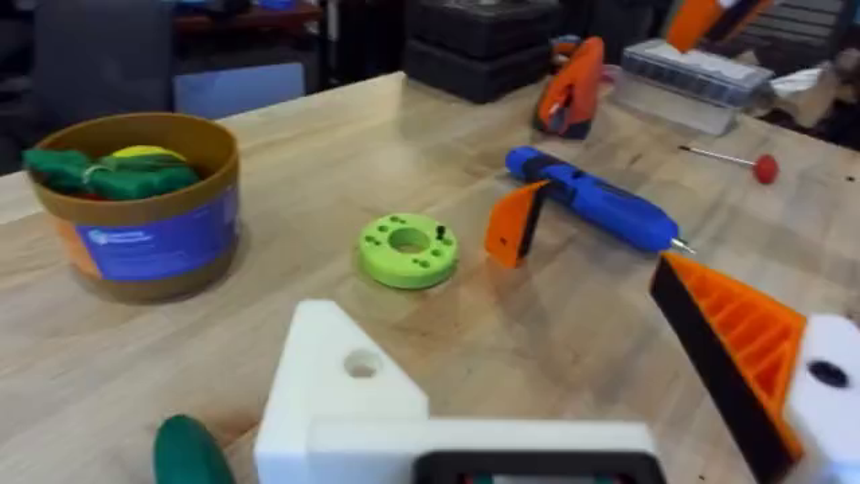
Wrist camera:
Set the gripper width for the blue screwdriver: how wide is it?
A: 9 centimeters
B: 4 centimeters
=> B
width of the lime-green disc?
A: 4 centimeters
B: 9 centimeters
C: 2 centimeters
D: 1 centimeter
=> B
length the blue screwdriver please
A: 12 centimeters
B: 6 centimeters
C: 22 centimeters
D: 43 centimeters
=> C
Find the depth of the blue screwdriver.
A: 100 centimeters
B: 12 centimeters
C: 49 centimeters
D: 24 centimeters
=> C
The lime-green disc — depth?
A: 46 centimeters
B: 76 centimeters
C: 126 centimeters
=> A
